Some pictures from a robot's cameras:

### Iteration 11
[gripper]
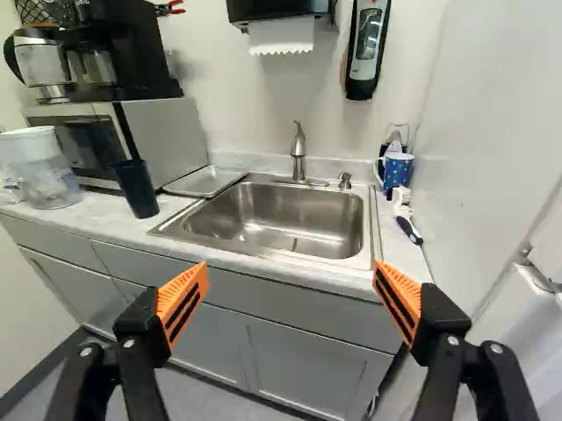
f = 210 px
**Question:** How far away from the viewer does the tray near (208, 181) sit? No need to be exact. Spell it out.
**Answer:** Ninety-one centimetres.


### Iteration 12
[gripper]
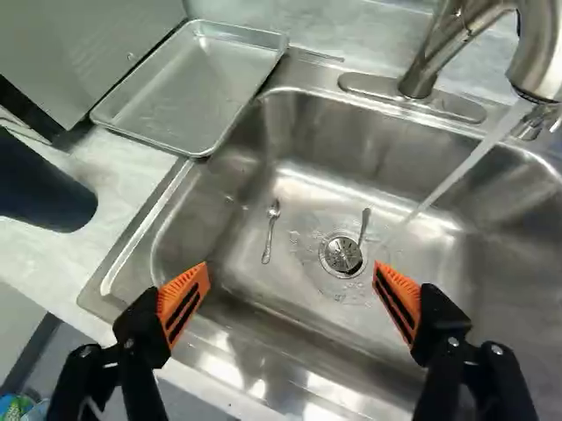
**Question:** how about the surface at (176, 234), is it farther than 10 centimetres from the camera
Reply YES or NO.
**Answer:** YES.

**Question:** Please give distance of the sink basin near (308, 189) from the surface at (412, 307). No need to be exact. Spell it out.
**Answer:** Forty-four centimetres.

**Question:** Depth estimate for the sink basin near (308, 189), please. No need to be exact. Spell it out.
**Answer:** Fifty-four centimetres.

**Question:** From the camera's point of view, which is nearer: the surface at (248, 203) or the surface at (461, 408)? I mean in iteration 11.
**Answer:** The surface at (461, 408).


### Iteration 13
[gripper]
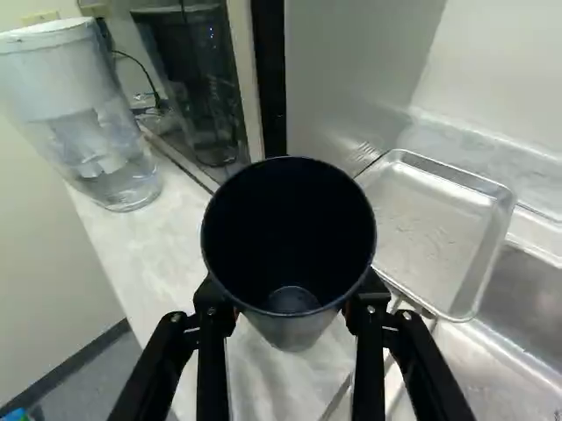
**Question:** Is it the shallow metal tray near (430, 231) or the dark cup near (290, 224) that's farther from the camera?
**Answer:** The shallow metal tray.

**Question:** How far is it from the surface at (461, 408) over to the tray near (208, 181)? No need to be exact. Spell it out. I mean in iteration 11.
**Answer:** Ninety-eight centimetres.

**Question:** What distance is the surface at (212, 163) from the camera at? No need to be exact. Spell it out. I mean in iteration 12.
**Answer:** Thirty-three centimetres.

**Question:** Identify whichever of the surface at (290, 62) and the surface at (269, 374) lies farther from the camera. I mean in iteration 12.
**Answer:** The surface at (290, 62).

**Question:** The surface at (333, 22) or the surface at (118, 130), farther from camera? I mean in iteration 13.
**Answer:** The surface at (118, 130).

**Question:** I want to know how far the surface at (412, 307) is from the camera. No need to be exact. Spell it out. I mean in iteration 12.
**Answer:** Twelve centimetres.

